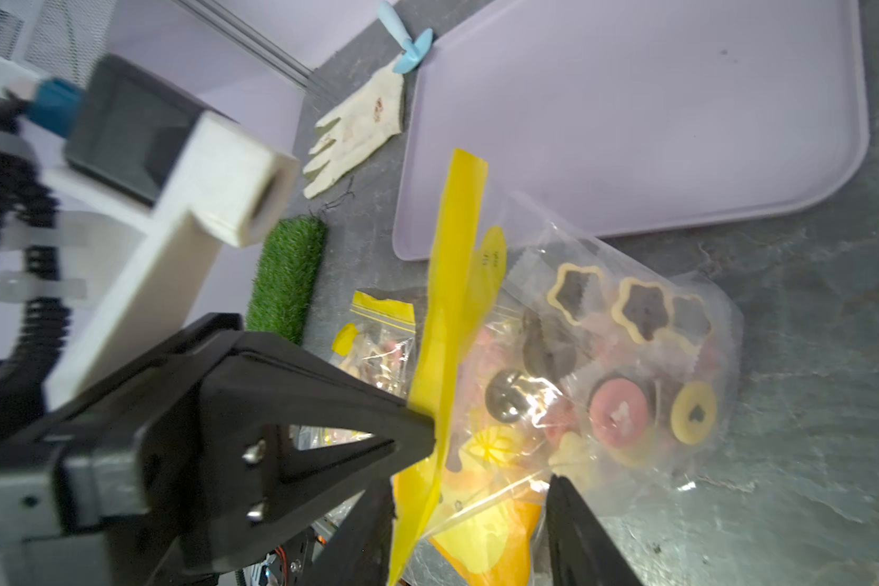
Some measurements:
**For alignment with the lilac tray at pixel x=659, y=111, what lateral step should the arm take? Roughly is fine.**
Right 139 millimeters

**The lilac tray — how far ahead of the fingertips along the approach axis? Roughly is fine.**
Roughly 228 millimeters

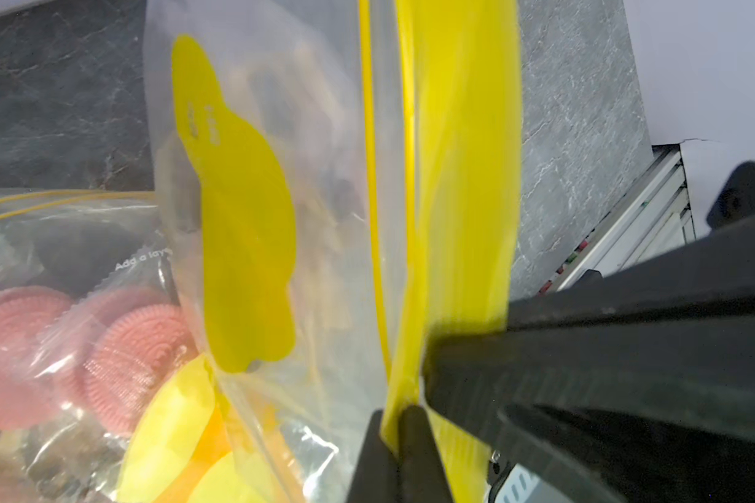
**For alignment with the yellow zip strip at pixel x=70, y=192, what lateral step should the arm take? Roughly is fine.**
Left 132 millimeters

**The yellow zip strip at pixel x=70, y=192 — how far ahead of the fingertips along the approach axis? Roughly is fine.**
Roughly 92 millimeters

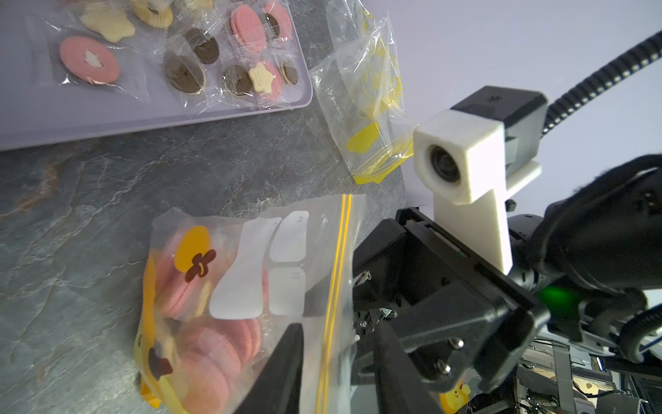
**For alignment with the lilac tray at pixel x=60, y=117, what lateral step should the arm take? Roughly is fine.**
Left 191 millimeters

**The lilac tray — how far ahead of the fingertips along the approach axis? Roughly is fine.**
Roughly 109 millimeters

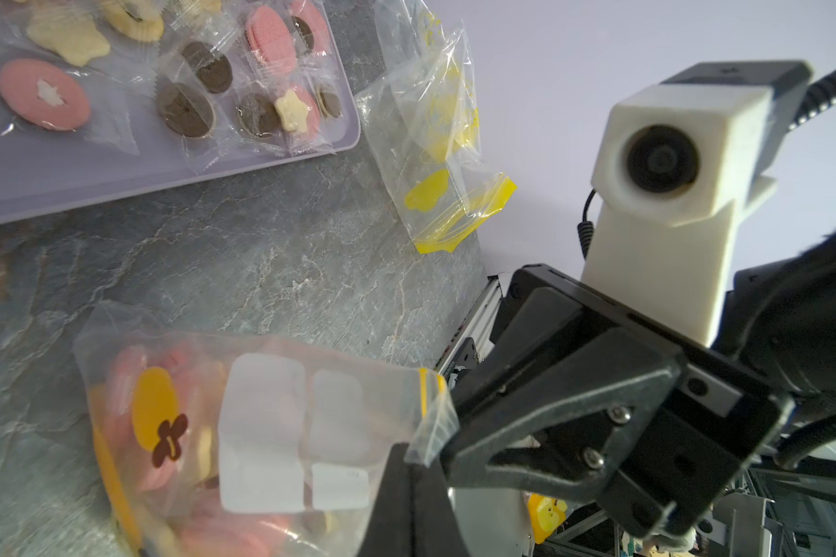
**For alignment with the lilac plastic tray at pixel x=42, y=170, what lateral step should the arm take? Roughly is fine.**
Left 180 millimeters

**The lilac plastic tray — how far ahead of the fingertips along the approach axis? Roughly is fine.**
Roughly 103 millimeters

